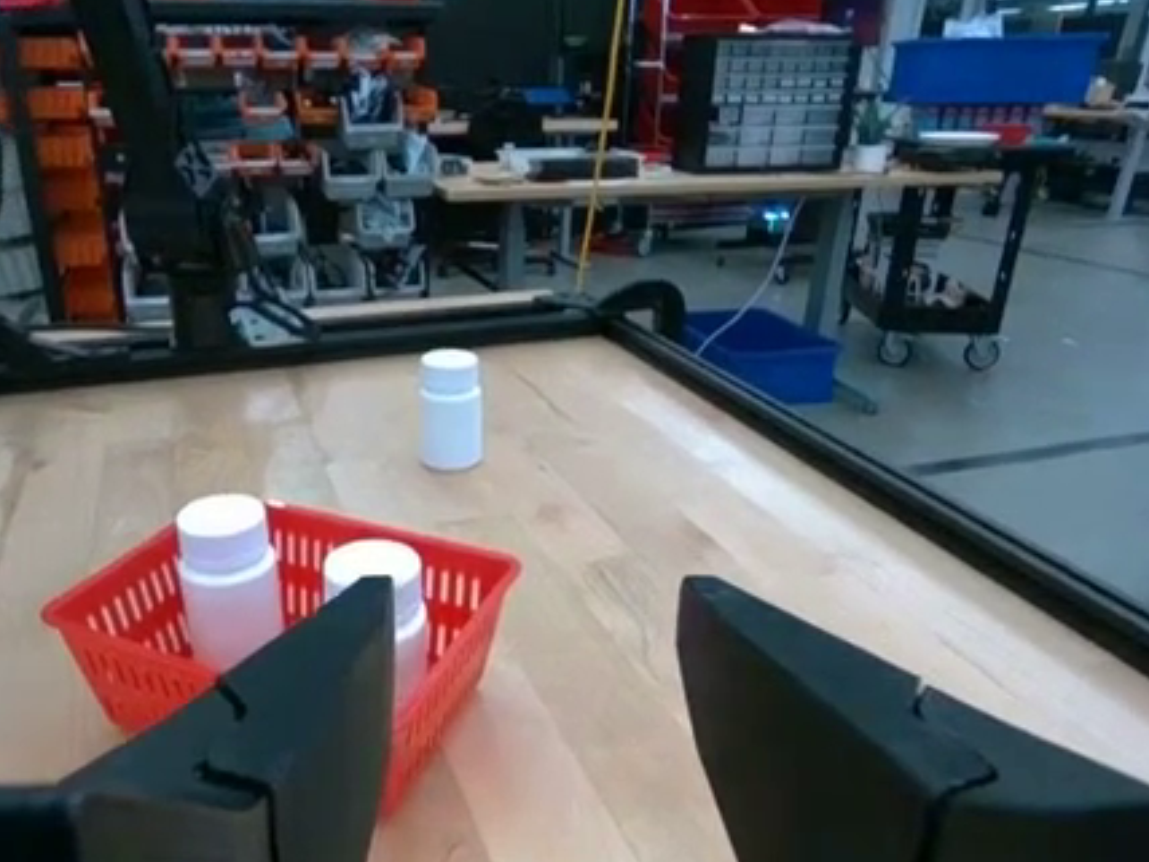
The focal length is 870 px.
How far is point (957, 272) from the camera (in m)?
3.424
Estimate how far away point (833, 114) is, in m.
2.552
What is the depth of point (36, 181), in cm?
239.1
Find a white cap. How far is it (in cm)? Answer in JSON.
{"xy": [221, 522], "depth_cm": 34.4}
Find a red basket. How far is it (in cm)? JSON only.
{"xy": [143, 618], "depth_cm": 35.4}
